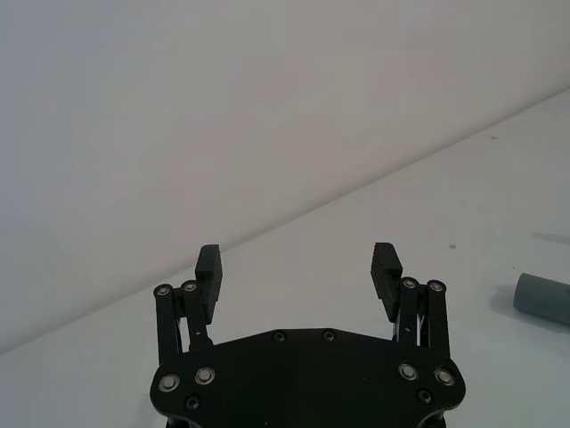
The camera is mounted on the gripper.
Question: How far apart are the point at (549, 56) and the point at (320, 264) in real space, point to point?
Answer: About 0.564 m

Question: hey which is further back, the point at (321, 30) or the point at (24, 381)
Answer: The point at (321, 30)

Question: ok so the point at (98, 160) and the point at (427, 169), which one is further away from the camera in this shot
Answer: The point at (427, 169)

